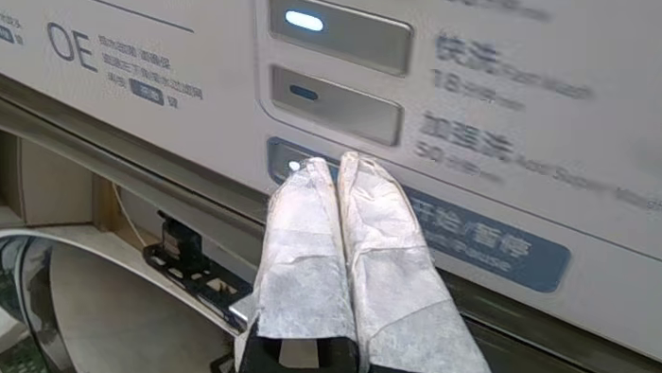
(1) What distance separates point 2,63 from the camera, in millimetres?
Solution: About 180 millimetres
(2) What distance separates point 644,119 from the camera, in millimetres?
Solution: About 94 millimetres
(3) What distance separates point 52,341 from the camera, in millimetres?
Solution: About 487 millimetres
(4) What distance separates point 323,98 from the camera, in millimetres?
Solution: About 121 millimetres
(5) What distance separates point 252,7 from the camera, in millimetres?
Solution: About 117 millimetres
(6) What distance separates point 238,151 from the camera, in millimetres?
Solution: About 144 millimetres
